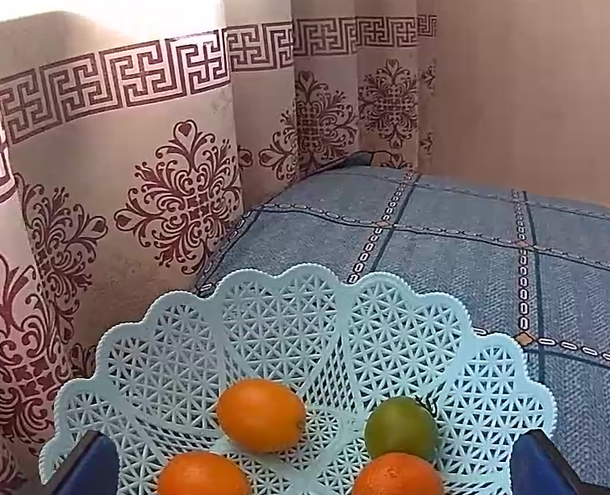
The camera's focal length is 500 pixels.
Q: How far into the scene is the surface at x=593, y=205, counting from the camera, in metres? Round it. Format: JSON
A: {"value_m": 0.50}
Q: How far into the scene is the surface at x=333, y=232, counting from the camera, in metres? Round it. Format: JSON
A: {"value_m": 0.43}
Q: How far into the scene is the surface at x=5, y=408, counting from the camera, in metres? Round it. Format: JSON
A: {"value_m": 0.23}
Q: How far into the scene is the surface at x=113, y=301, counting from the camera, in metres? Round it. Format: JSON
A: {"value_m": 0.42}
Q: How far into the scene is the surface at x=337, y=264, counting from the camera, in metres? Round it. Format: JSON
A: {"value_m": 0.38}
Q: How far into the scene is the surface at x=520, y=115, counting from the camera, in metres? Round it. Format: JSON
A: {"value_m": 1.03}
